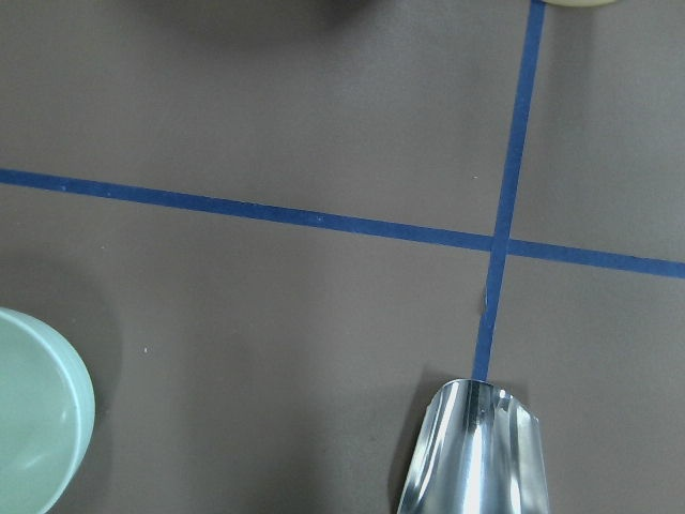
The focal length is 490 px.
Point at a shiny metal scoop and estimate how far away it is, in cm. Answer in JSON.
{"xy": [476, 460], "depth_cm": 30.4}
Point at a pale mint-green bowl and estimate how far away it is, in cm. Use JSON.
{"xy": [46, 388], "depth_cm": 32.2}
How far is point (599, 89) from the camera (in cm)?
31.8
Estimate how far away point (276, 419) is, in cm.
32.8
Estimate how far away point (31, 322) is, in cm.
31.5
